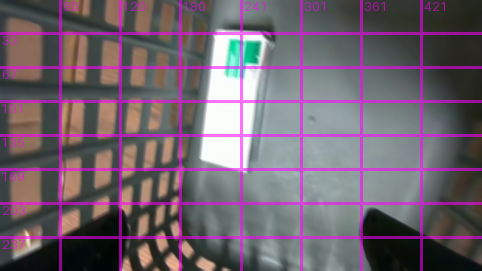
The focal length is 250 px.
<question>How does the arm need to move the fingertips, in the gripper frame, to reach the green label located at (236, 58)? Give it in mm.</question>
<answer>left: 6 mm; up: 38 mm; forward: 160 mm</answer>
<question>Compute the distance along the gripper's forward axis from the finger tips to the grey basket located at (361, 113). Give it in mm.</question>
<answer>roughly 135 mm</answer>
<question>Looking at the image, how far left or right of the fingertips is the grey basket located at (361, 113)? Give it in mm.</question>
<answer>right: 107 mm</answer>
